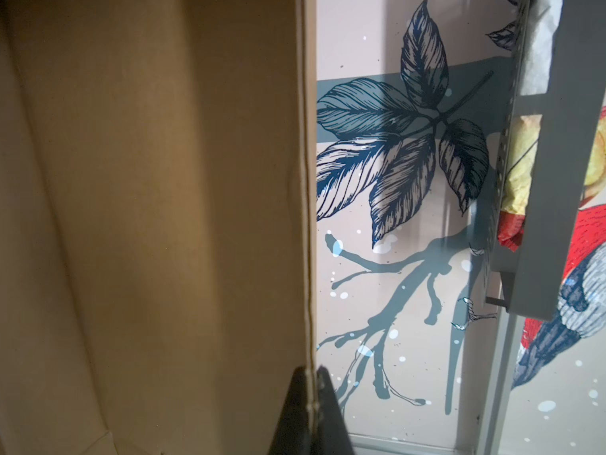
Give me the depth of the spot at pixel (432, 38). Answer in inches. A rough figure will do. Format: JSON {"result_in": 14}
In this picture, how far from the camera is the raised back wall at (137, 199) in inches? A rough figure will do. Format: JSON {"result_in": 5}
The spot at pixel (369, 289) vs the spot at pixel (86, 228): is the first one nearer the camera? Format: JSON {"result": false}
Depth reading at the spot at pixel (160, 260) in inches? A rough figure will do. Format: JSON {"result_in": 5}
